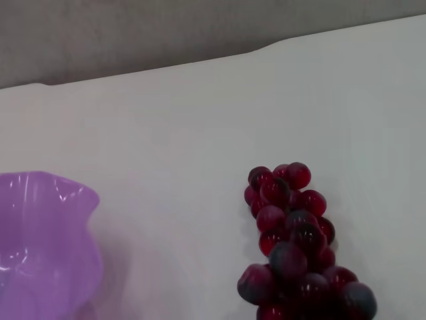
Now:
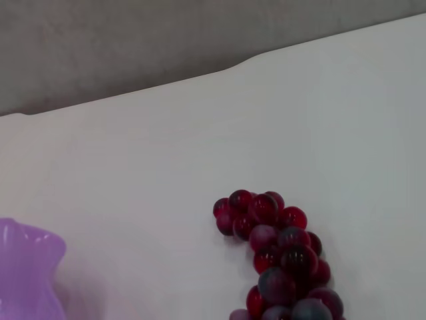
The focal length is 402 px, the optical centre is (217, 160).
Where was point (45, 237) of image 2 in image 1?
[80, 189]
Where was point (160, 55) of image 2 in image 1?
[185, 34]
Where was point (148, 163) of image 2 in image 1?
[172, 134]
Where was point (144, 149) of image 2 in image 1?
[167, 121]
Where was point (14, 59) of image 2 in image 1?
[40, 28]
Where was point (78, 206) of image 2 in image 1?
[103, 170]
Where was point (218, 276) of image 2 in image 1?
[244, 238]
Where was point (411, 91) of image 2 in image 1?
out of view
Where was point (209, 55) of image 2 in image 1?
[233, 37]
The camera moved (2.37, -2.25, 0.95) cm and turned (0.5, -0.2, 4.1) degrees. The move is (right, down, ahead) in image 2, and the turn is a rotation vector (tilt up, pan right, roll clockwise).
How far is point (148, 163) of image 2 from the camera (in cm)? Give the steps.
In image 1: (172, 134)
Lens distortion: small
Without the rotation = (172, 134) rotated by (-0.5, 0.2, -4.1) degrees = (172, 141)
Disparity in x = 172 - 148 = 24 px
Pixels from centre = 172 - 217 = -45 px
Depth = (focal length * move right - pixels from centre * move ahead) / disparity = (402 * 2.37 - (-45) * 0.95) / 24 = (952.74 - (-42.75)) / 24 = 995.49 / 24 = 41.5 cm
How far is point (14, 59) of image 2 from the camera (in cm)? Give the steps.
In image 1: (40, 28)
Lens distortion: small
Without the rotation = (40, 28) rotated by (-0.5, 0.2, -4.1) degrees = (33, 45)
Disparity in x = 33 - 14 = 19 px
Pixels from centre = 33 - 217 = -184 px
Depth = (focal length * move right - pixels from centre * move ahead) / disparity = (402 * 2.37 - (-184) * 0.95) / 19 = (952.74 - (-174.8)) / 19 = 1127.54 / 19 = 59.3 cm
